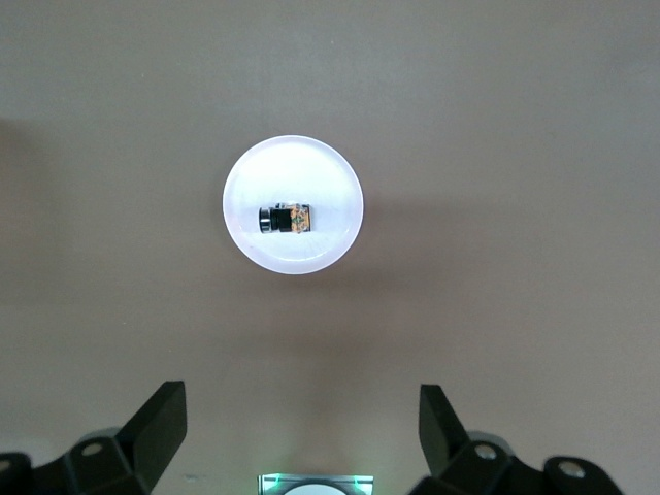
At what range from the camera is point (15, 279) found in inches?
22.53

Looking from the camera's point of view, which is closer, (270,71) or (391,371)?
(270,71)

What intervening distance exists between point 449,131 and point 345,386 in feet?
1.32

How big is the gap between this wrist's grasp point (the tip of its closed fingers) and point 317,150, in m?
0.40

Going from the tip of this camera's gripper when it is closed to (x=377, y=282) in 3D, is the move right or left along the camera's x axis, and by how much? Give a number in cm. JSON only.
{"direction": "right", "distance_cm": 7.6}

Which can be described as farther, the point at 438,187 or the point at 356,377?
the point at 356,377

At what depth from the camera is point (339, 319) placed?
589 mm

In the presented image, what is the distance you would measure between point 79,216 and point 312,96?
1.178 ft

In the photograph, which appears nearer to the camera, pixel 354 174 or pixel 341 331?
pixel 354 174

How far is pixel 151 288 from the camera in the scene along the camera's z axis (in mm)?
577

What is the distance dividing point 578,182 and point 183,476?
0.77 meters

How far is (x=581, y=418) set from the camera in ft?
2.08

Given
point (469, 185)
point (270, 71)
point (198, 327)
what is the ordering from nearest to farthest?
point (270, 71) < point (469, 185) < point (198, 327)

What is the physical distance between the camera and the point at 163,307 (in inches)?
23.05

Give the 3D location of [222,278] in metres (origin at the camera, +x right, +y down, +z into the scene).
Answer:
(-0.158, 0.043, 0.573)

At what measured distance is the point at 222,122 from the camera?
51.4 centimetres

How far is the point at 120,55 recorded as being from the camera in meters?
0.49

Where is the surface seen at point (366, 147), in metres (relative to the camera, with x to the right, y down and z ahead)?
(0.044, -0.132, 0.522)

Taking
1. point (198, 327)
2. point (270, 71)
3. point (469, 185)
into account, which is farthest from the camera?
point (198, 327)

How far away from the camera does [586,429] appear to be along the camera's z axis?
25.26 inches

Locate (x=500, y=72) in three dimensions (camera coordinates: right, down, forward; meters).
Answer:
(0.211, -0.221, 0.496)

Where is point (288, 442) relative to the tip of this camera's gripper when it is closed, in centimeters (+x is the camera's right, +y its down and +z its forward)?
(-6.2, 25.8, 48.7)

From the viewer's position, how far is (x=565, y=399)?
626 millimetres

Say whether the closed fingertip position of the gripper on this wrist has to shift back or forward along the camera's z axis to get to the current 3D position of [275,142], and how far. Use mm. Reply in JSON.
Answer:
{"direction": "forward", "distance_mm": 345}

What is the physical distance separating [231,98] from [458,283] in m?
0.40

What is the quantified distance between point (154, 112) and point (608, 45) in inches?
22.66

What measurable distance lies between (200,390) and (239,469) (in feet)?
0.54
